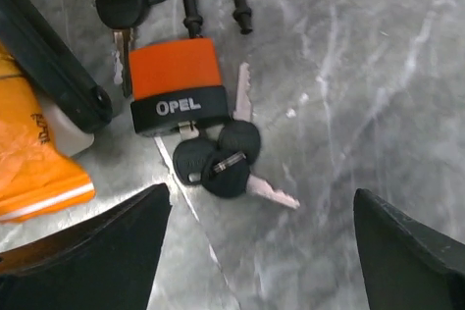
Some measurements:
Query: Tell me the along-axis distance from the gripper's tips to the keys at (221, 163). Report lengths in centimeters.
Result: 3.0 cm
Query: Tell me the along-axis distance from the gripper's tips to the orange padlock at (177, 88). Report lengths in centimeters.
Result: 5.6 cm
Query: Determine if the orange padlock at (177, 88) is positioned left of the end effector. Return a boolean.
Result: true
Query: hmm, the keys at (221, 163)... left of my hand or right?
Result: left
